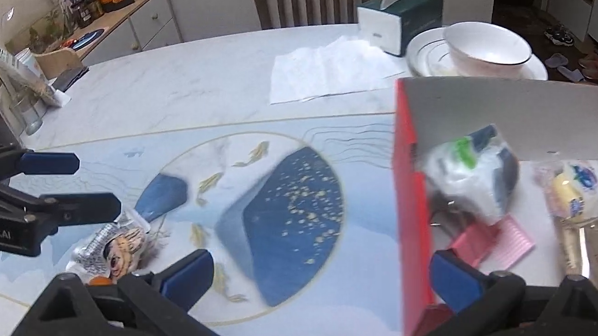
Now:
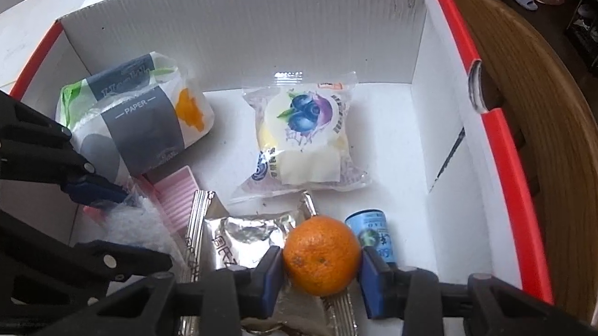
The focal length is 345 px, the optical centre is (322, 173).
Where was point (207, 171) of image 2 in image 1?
[514, 216]
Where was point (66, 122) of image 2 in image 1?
[468, 168]
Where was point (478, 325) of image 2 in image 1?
on the gripper
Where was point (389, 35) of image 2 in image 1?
out of view
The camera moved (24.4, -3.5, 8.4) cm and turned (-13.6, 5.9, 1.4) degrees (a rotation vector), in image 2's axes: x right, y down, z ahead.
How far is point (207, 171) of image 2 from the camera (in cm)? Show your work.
In image 1: (514, 216)
Lens distortion: too large to triangulate
Depth ≈ 24.0 cm
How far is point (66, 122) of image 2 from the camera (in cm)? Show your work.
In image 1: (468, 168)
Lens distortion: too large to triangulate
Depth ≈ 16.7 cm
